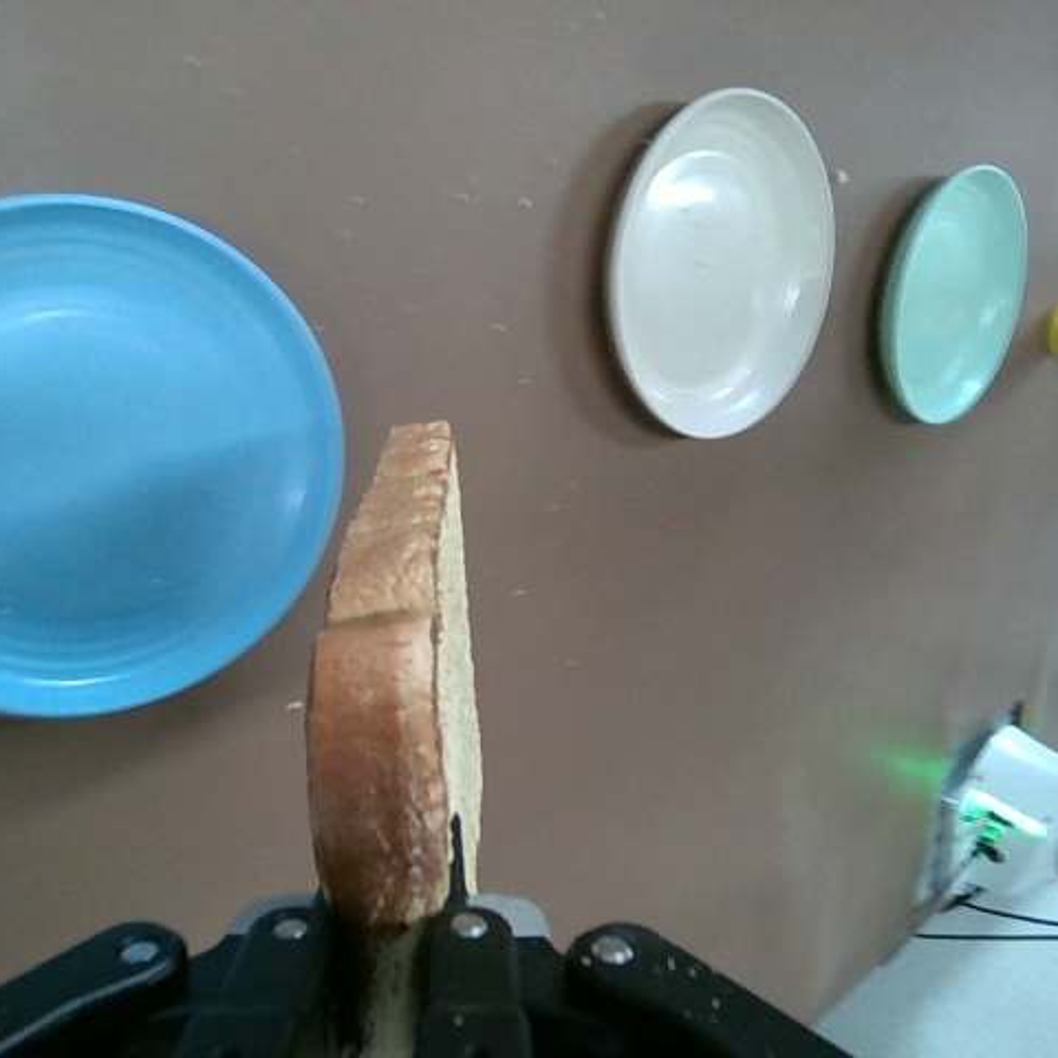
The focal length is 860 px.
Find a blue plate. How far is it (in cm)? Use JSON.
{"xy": [54, 446], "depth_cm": 33.0}
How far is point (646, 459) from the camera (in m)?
0.545
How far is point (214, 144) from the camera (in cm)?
34.4
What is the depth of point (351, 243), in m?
0.390
